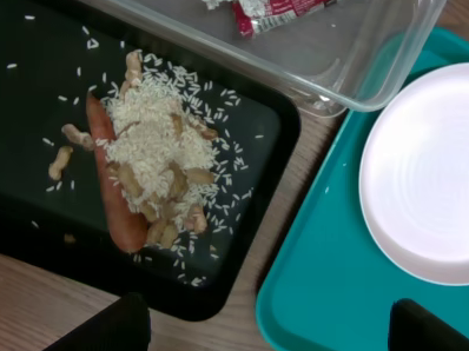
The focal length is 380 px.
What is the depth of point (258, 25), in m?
0.278
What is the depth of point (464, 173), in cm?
33.4
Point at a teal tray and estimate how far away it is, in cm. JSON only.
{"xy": [334, 285], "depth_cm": 34.1}
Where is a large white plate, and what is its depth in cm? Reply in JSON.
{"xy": [464, 173], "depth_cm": 33.4}
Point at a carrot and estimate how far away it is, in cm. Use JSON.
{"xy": [126, 224], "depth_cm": 29.2}
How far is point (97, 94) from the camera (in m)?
0.299
